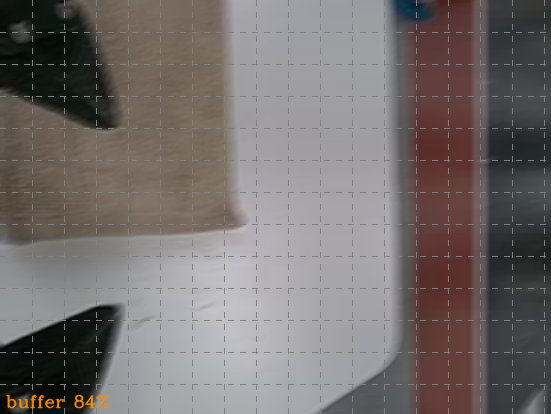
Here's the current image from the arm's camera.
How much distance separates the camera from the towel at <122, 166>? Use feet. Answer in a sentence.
The towel at <122, 166> sits about 0.9 feet away.
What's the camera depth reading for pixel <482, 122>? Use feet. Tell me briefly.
9.1 feet.
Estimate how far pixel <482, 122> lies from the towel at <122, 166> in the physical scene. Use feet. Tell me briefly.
9.7 feet
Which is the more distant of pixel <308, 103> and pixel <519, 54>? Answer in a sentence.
Pixel <519, 54> is deeper.
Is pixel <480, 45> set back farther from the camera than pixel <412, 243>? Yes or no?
yes
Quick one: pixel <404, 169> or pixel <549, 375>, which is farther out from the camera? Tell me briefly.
Farther: pixel <549, 375>
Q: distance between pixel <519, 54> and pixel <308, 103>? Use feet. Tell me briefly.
Just about 11.7 feet.
